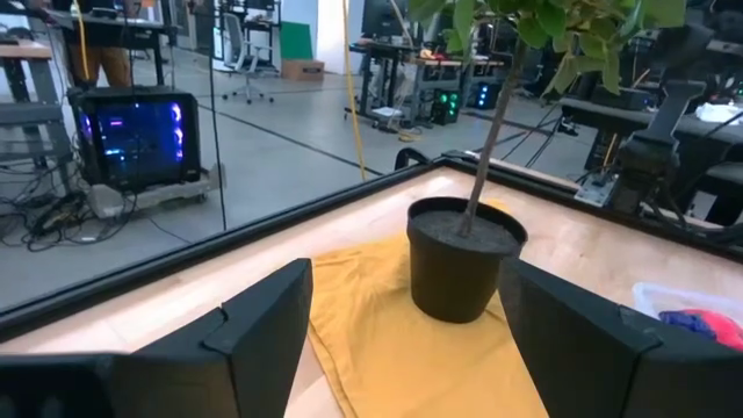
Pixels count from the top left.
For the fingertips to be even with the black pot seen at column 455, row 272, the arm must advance 20.6 centimeters.
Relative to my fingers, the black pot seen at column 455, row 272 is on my right.
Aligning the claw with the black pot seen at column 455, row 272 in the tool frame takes 6.2 centimeters to the right and 11.2 centimeters down.
